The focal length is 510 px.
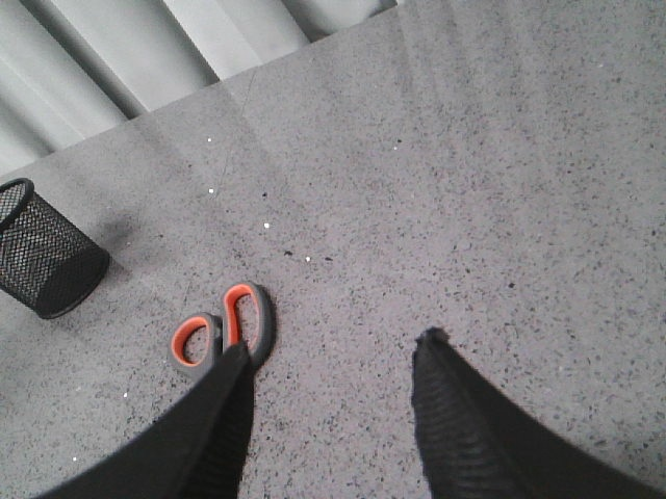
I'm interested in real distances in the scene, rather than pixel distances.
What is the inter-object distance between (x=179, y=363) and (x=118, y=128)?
47.6 cm

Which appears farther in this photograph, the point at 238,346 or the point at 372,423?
the point at 372,423

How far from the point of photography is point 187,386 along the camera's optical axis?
331 millimetres

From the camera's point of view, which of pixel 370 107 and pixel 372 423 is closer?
pixel 372 423

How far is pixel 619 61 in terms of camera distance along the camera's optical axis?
354 mm

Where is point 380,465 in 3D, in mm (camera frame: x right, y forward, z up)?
(21, 244, -108)

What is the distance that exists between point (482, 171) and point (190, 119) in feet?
1.311

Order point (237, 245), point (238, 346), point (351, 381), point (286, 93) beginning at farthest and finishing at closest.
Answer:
point (286, 93) → point (237, 245) → point (351, 381) → point (238, 346)

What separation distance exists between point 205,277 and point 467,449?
0.345 m

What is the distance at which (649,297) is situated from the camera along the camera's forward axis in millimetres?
240

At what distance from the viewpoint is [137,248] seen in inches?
18.63

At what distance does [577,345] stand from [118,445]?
275mm

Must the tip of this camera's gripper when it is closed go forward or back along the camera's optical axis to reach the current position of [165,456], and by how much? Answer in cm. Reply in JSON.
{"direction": "back", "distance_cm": 4.7}

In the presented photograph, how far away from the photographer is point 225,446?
0.085 metres

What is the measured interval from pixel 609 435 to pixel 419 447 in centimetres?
14.2

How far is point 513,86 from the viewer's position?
0.386 m

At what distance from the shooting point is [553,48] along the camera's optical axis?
1.301 ft

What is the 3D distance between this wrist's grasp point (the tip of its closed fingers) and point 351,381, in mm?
171

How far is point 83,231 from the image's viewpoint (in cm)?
54.6

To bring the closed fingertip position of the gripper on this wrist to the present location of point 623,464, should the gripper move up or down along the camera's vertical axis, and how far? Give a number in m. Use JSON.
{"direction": "down", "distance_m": 0.057}

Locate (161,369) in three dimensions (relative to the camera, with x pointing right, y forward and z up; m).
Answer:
(-0.121, 0.353, -0.090)

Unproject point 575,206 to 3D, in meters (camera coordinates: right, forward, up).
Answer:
(0.136, 0.291, 0.018)

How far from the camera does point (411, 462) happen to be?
0.239 metres

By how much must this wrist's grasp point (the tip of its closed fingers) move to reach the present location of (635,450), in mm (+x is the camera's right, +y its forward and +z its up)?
(117, 86, -52)

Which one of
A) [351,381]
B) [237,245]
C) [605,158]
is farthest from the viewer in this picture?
[237,245]

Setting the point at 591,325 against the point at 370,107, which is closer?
the point at 591,325

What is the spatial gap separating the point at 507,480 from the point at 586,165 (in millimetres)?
287
